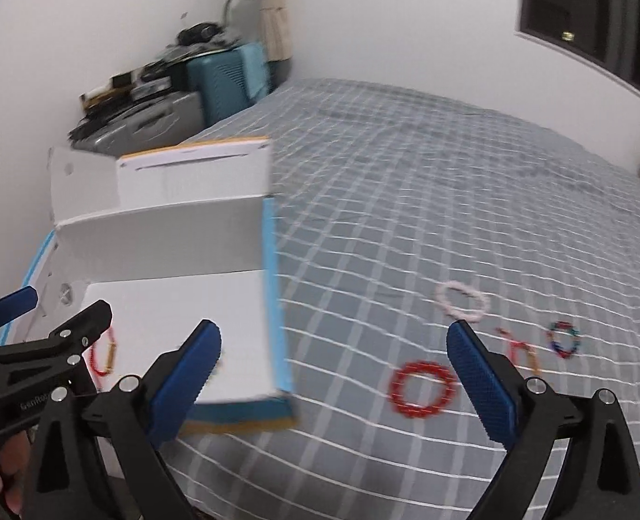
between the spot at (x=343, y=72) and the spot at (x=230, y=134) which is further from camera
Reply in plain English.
Between the spot at (x=343, y=72) and the spot at (x=230, y=134), the one lying at greater depth is the spot at (x=343, y=72).

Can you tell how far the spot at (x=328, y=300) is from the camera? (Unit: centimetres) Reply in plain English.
The photo places the spot at (x=328, y=300) at a depth of 36.5 cm.

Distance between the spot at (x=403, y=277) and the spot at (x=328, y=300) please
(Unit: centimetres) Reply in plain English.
The distance of the spot at (x=403, y=277) from the spot at (x=328, y=300) is about 11.3 cm.

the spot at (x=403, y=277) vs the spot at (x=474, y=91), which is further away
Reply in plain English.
For the spot at (x=403, y=277) versus the spot at (x=474, y=91), the deeper object is the spot at (x=474, y=91).

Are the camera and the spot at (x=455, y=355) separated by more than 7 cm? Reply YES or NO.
YES.

